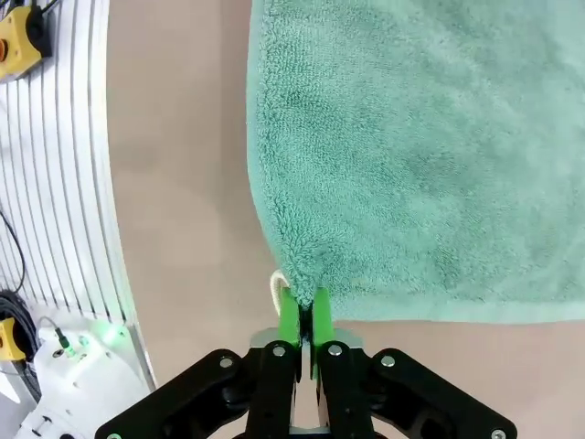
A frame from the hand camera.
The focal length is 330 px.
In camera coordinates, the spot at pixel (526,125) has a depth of 13.8 centimetres.
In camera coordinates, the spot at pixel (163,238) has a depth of 20.3 centimetres.
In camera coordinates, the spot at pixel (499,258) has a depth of 16.4 centimetres.
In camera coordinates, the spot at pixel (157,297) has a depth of 22.2 centimetres.
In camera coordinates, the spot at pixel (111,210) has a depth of 35.9 centimetres.
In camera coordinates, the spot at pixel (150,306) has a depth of 22.6 centimetres.
